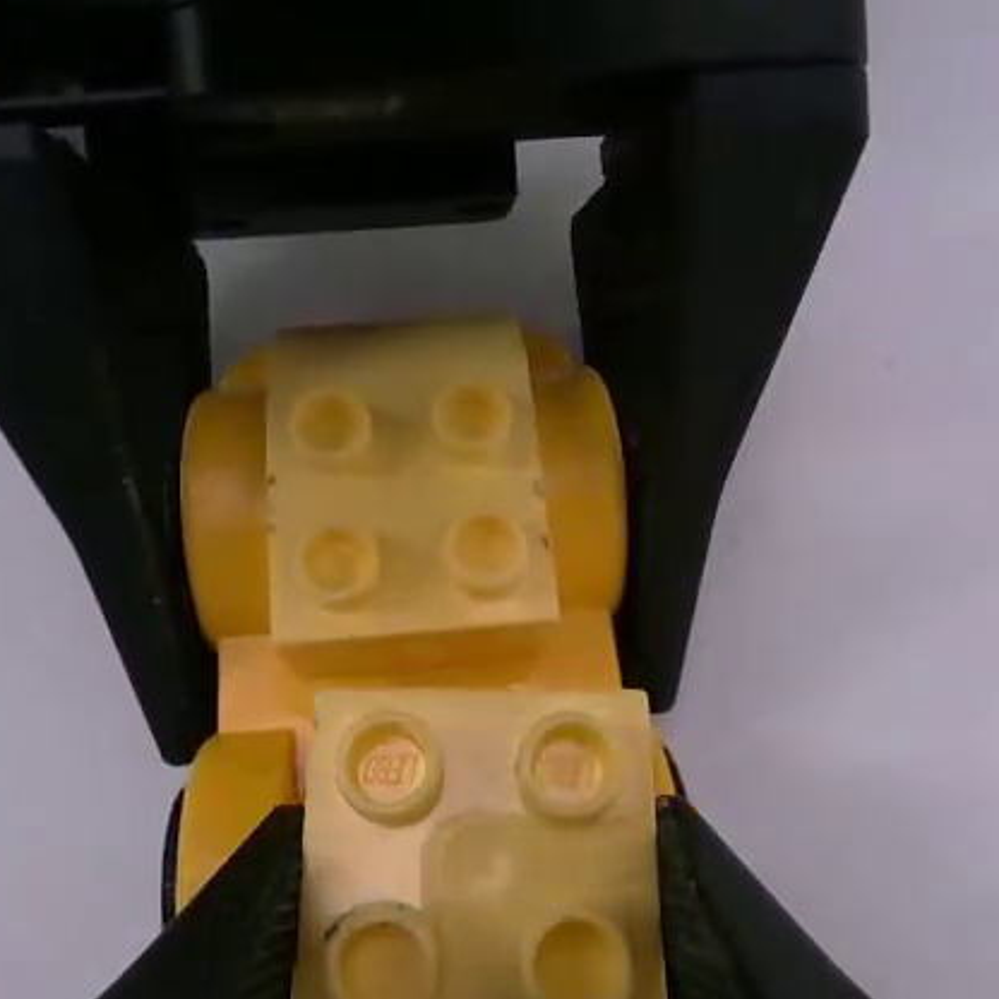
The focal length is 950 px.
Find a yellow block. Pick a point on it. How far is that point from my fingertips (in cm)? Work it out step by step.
Where the fingertips would meet: at (478, 856), depth ≈ 9.5 cm
Yellow block: at (411, 479), depth ≈ 10.9 cm
Ahead = object depth − fingertip depth = 10.9 − 9.5 = 1.4 cm
Right of the fingertips ≈ -0.8 cm
Down from the fingertips ≈ -3.8 cm
Total distance = √(ahead² + right² + down²) = √(1.4² + (-0.8)² + (-3.8)²) = 4.1 cm
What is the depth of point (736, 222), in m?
0.096
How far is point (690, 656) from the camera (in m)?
0.142
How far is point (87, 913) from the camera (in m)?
0.129
